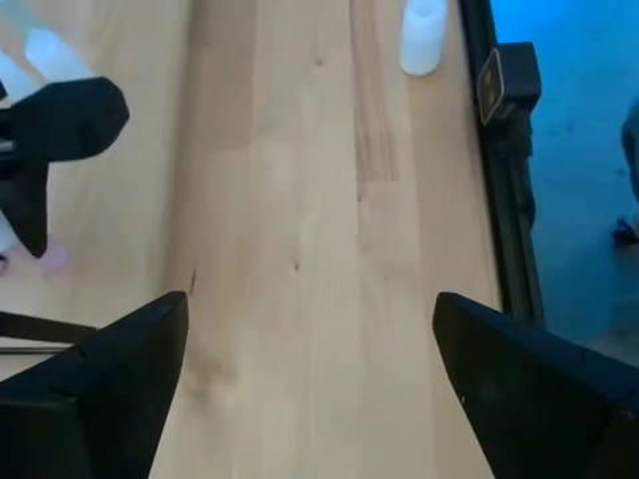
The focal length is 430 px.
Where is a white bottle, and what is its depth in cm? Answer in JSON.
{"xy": [424, 19], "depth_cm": 32.3}
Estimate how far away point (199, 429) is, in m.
0.322
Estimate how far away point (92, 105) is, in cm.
20.7
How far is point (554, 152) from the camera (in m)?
1.153
